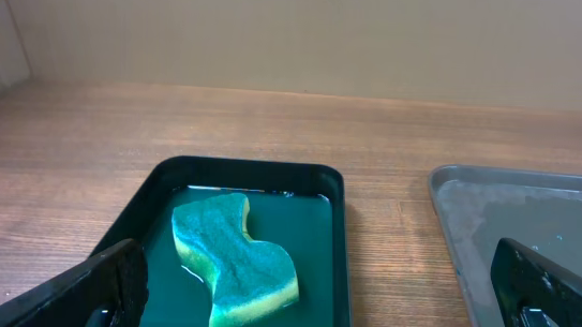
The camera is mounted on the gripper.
| the small black tray at (x=284, y=181) distance along gripper axis | 22.9 cm. |
| fingertip advance needed to reach the green sponge | 11.7 cm. |
| lateral correction for the green sponge | Left by 5.6 cm. |
| the small black tray at (x=284, y=181) left or right of hand | Left. |
| Fingers up or down in cam image for the green sponge | Down. |
